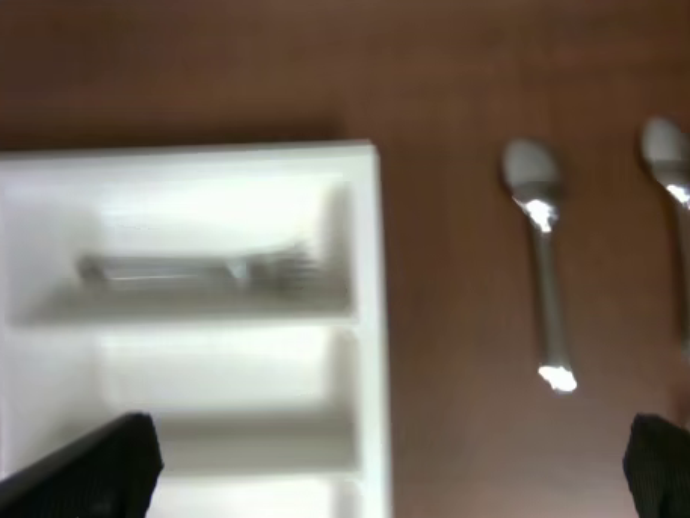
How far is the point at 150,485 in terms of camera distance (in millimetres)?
97

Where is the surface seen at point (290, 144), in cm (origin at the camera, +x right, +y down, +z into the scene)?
(-4.2, -9.1, 39.4)

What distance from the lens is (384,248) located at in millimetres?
379

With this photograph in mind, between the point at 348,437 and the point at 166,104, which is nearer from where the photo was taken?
the point at 348,437

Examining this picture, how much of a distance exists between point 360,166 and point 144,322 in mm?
183

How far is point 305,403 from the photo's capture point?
37.5 cm

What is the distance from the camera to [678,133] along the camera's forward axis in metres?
0.359

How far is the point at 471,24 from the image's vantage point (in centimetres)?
38.7

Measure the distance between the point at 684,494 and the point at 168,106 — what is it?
0.417 m

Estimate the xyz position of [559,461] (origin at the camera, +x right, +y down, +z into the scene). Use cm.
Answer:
(16.1, 15.2, 35.4)

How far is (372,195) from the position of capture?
330 millimetres

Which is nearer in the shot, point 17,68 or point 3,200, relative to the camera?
point 3,200

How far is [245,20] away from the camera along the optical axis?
0.405 meters

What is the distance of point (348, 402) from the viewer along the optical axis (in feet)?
1.209

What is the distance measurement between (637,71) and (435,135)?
0.560 feet

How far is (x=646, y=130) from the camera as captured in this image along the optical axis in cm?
36.4

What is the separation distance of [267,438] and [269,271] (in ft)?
0.404

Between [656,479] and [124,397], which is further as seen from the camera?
[124,397]

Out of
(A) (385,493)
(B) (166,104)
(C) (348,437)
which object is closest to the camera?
(A) (385,493)

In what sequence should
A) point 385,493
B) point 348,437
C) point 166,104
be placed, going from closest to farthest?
point 385,493 < point 348,437 < point 166,104

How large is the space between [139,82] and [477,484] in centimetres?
41.2

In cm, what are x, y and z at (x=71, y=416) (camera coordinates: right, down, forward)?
(-20.5, 11.8, 38.5)

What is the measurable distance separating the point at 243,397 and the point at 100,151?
0.746 ft
